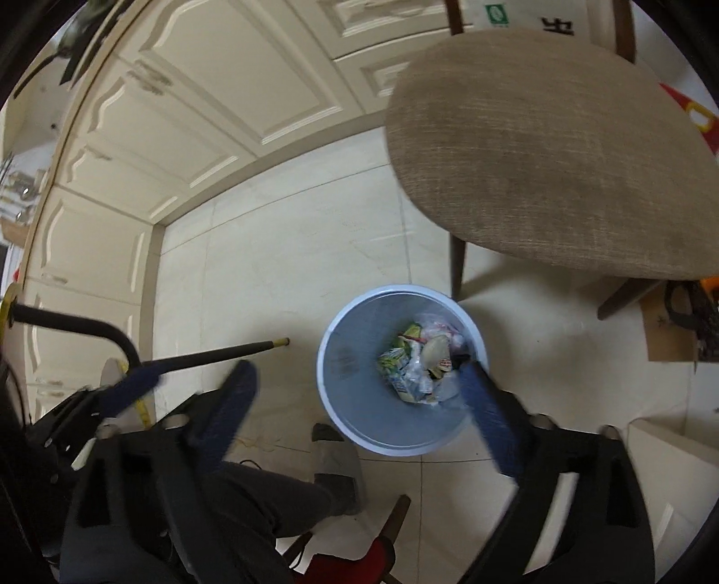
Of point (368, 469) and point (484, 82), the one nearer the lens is point (484, 82).
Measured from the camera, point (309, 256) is 78.3 cm away.
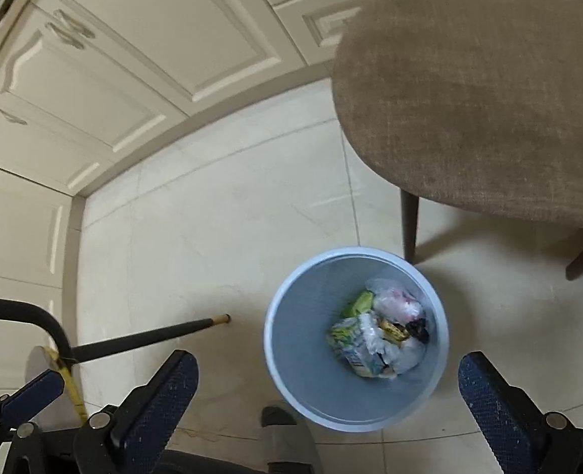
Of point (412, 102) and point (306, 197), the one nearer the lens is point (412, 102).
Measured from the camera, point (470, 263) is 57.0 cm away.
